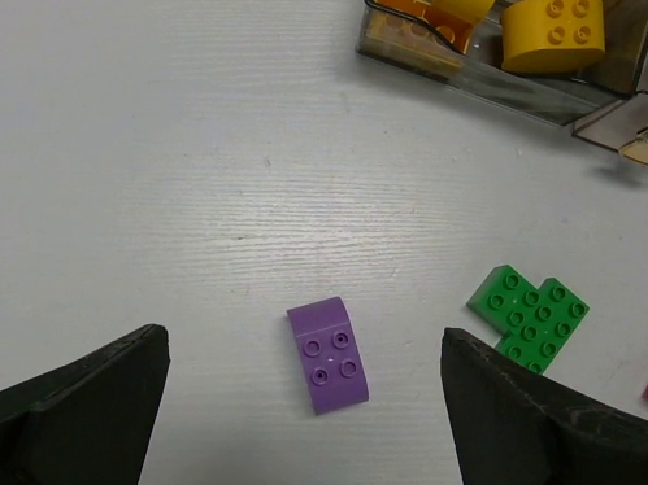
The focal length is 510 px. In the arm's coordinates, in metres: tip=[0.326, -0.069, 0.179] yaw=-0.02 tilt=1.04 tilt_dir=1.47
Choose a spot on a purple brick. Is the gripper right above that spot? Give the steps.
Purple brick: pixel (329, 372)
Where the gripper would land: (279, 349)
Offset right in the picture ≈ 0.025 m
Offset up in the picture ≈ -0.012 m
Picture right, in the arm's axes = (cos(yaw), sin(yaw)) = (cos(-0.02), sin(-0.02)) = (1.000, -0.020)
Picture up, in the arm's axes = (-sin(yaw), cos(yaw)) = (0.020, 1.000)
Move = offset right × picture right + offset up × picture up = 0.025 × (1.000, -0.020) + (-0.012) × (0.020, 1.000) = (0.025, -0.013) m
Target = tip + move = (0.326, -0.069) + (0.025, -0.013) = (0.351, -0.082) m
Distance to move = √(0.025² + (-0.013)²) = 0.028 m
Lined up (within 0.02 m)? 0.028 ≥ 0.02, so no
